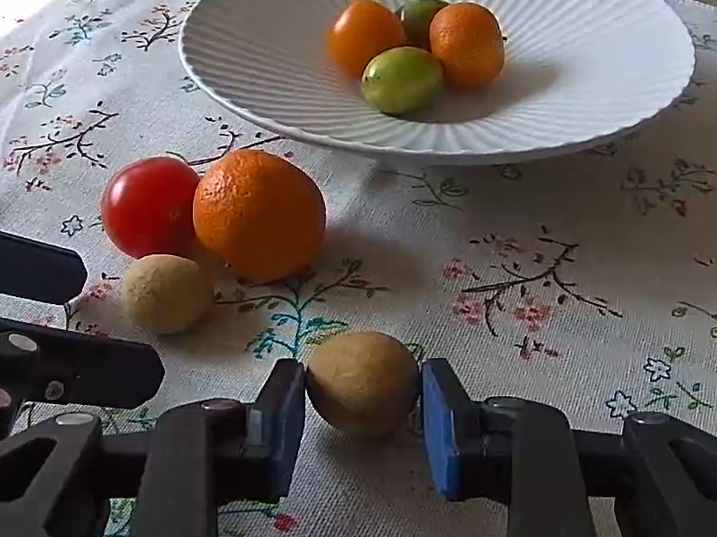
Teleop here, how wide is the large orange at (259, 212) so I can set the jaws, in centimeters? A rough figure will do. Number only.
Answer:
4
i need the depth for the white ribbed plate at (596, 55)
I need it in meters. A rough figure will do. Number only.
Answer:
0.27
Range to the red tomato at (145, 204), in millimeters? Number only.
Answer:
204
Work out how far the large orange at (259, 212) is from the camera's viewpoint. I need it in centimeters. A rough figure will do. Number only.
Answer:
19
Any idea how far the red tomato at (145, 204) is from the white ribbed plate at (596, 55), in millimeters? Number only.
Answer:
192
